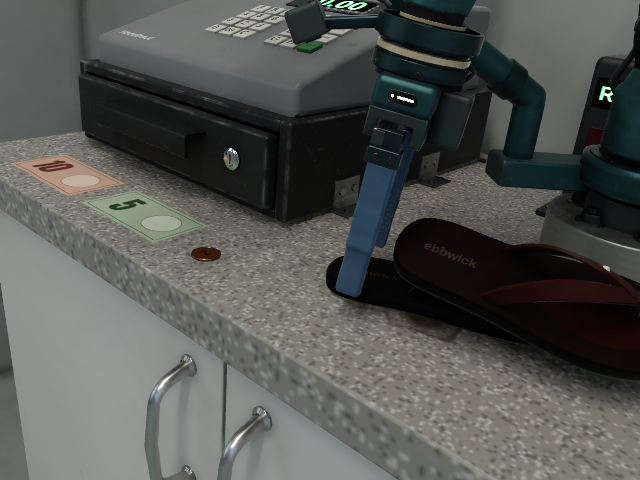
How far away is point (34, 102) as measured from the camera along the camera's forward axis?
1.501m

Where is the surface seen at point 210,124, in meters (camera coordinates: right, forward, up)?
(-0.105, 0.583, 0.111)

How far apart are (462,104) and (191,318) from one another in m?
0.245

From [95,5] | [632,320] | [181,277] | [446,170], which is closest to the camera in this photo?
[632,320]

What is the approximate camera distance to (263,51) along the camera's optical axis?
61.5 cm

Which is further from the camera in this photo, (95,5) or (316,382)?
(95,5)

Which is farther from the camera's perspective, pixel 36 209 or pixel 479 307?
pixel 36 209

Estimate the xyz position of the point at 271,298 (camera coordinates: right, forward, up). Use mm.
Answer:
(-36, 449, -43)

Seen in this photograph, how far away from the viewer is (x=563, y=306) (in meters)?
0.380

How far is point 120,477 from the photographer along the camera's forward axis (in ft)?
2.282

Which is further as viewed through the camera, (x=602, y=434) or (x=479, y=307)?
(x=479, y=307)

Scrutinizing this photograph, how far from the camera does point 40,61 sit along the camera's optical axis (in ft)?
4.852

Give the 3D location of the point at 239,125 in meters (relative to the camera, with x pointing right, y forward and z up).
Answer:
(-0.075, 0.565, 0.107)

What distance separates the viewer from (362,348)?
0.399 meters

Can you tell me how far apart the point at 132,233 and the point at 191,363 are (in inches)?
4.91

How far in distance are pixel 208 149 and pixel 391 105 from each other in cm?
26.8

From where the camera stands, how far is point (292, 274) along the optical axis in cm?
48.7

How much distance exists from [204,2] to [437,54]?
51.1 centimetres

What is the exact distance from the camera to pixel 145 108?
0.649m

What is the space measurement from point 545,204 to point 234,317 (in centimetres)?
41.2

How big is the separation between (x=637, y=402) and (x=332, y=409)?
0.187 m

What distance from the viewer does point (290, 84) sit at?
0.544 m

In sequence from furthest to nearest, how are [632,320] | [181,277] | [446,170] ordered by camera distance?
[446,170] → [181,277] → [632,320]
